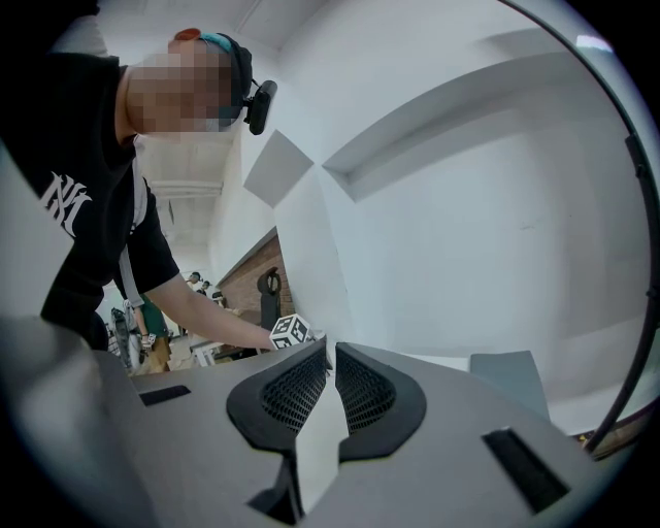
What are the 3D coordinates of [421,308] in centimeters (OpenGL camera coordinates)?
(34.4, -16.8, -53.5)

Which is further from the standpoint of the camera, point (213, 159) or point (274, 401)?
point (213, 159)

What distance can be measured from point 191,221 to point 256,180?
151.36 inches

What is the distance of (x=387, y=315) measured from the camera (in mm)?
640

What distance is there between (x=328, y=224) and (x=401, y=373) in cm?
52.6

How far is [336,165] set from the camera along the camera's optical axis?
0.58 metres

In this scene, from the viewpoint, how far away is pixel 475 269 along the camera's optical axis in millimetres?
392

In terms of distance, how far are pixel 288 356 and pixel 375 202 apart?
63.5cm

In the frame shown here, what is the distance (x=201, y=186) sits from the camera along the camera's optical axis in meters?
1.86

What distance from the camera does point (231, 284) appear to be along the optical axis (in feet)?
9.09

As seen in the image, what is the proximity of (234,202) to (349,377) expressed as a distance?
6.692ft

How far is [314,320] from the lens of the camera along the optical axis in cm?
70.3

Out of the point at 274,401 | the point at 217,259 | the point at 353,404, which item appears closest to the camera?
the point at 274,401

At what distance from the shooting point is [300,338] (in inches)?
14.15

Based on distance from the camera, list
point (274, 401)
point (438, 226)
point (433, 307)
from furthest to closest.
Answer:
point (433, 307), point (438, 226), point (274, 401)

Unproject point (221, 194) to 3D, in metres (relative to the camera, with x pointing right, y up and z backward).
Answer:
(-1.799, 1.155, -2.115)

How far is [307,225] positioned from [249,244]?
1.00 metres

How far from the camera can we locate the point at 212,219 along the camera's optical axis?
2.91 metres

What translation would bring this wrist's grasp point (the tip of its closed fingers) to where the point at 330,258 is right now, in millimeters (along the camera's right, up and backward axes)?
(5, 77, -459)

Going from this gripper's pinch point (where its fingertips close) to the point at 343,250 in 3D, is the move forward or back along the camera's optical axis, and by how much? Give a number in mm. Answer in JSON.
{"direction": "forward", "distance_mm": 449}

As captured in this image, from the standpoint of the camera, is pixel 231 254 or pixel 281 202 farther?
pixel 231 254

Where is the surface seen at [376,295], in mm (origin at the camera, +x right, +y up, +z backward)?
(195, -131, -642)

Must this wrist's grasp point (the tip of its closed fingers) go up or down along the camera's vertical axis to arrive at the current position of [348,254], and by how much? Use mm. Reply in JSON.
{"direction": "up", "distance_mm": 92}

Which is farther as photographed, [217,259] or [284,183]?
[217,259]

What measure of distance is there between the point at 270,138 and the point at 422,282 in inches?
31.16

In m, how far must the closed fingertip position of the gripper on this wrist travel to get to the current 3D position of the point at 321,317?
0.58

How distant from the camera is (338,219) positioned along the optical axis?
0.57 m
